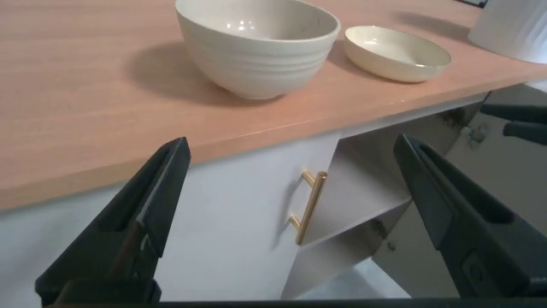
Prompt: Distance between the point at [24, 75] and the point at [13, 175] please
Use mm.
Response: 123mm

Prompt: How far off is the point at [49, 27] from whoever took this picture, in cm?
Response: 30.3cm

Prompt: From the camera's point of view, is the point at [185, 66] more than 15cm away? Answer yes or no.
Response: Yes

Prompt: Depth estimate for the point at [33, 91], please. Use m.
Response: 0.204m

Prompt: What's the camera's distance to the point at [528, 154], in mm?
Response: 495mm

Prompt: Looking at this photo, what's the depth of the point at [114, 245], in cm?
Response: 7.3cm

